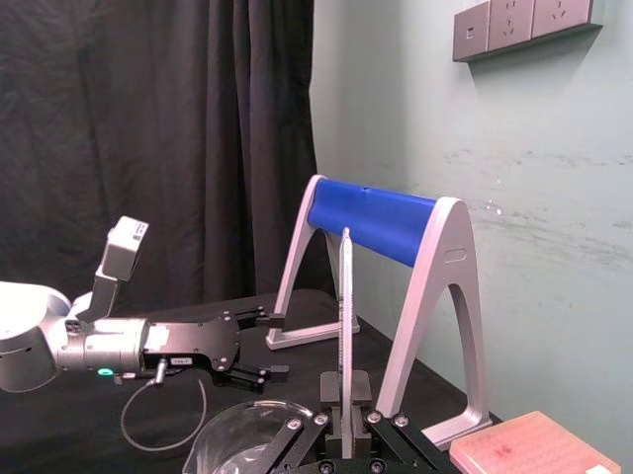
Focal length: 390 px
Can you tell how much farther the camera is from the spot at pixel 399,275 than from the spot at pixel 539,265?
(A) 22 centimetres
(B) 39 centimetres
(B)
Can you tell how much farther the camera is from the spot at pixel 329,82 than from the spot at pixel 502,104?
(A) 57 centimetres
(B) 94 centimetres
(A)
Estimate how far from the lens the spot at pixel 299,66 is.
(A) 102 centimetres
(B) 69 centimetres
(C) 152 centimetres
(A)
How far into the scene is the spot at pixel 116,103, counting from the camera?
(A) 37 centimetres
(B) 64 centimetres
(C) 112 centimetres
(C)
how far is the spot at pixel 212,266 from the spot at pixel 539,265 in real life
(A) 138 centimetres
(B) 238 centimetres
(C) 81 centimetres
(C)
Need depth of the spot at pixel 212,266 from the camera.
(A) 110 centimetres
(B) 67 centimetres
(A)
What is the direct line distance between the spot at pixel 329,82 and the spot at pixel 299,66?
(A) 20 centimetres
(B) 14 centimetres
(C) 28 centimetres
(C)
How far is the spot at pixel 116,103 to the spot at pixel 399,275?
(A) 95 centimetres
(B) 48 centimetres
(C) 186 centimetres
(A)
